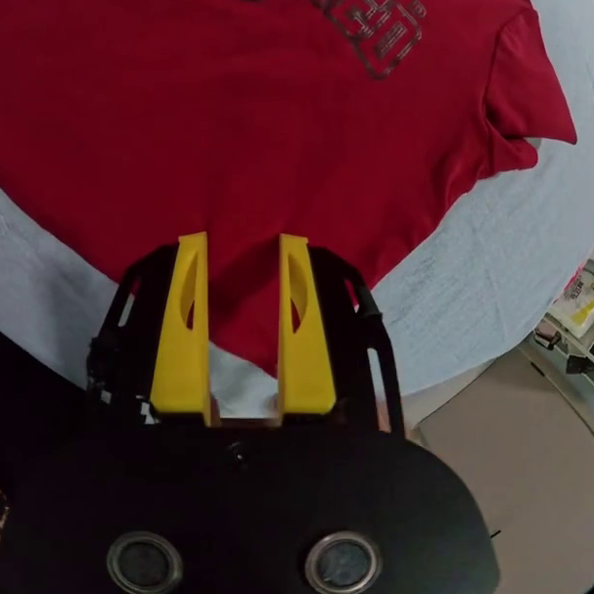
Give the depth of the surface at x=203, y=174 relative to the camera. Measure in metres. 0.217 m
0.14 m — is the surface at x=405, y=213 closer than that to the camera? no
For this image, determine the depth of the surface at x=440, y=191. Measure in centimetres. 25.3 cm
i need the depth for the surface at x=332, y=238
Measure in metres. 0.266 m
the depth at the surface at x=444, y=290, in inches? 13.2 in
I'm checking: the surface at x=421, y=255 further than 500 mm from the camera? no
